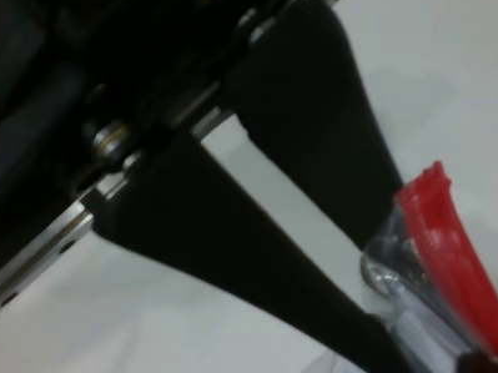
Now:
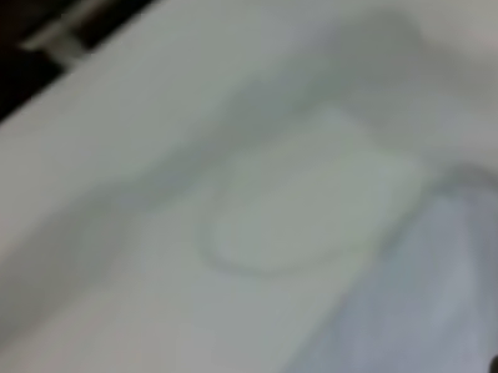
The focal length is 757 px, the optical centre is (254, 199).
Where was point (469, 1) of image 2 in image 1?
[355, 11]
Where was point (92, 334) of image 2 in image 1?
out of view
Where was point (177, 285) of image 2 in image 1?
out of view
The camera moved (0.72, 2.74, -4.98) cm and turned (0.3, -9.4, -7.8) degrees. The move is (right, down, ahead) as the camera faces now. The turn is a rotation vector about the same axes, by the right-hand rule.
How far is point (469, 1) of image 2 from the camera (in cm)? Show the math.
Match in image 1: (355, 11)
Lens distortion: small
With the camera's turn undone = (355, 11) rotated by (-0.3, 9.4, 7.8) degrees = (511, 33)
Shift in x = 511 − 469 = 42 px
Pixels from centre = 511 − 254 = 257 px
Depth = (focal length × move right − pixels from centre × move ahead) ÷ shift = (757 × 0.72 − 257 × (-4.98)) ÷ 42 = (545.04 − (-1279.86)) ÷ 42 = 1824.9 ÷ 42 = 43.5 cm
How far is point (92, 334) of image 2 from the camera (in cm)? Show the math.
Match in image 1: out of view, so can't triangulate
Depth by eye ≈ 42.5 cm
